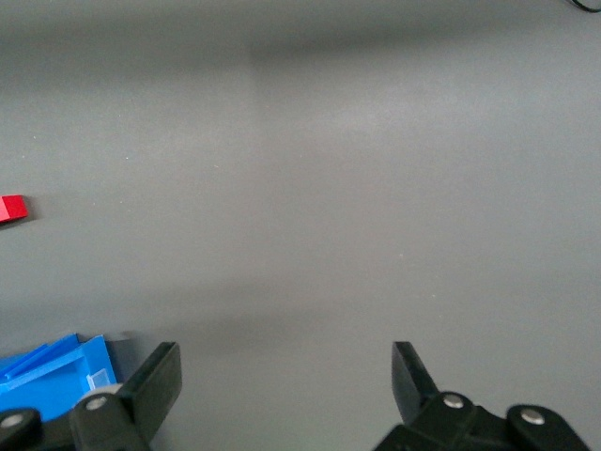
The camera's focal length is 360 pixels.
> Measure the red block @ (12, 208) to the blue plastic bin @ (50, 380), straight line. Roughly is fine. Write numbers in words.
Eleven inches
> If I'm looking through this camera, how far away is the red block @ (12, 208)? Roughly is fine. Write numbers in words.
Twenty-two inches
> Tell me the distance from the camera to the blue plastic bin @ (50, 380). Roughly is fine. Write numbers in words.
Twenty-four inches
